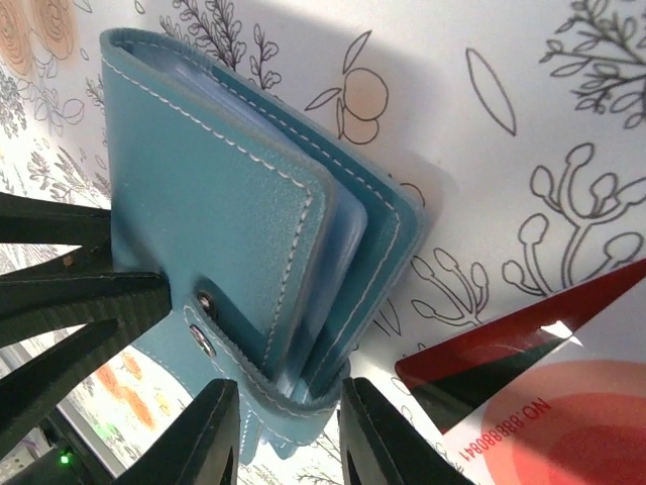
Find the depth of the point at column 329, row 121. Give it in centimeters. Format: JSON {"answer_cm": 8.4}
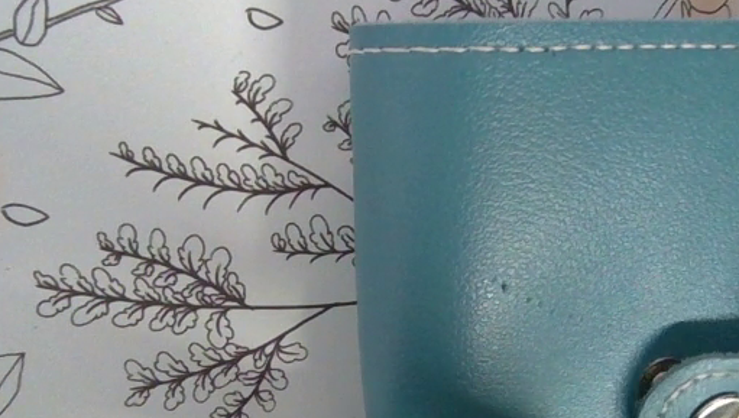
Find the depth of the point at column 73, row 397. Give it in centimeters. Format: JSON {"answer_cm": 8.7}
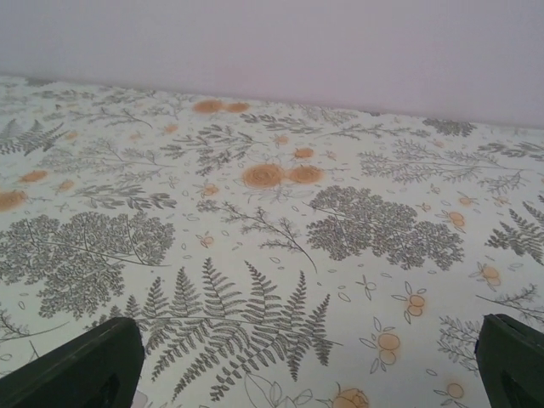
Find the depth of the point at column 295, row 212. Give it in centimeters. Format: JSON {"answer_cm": 31.2}
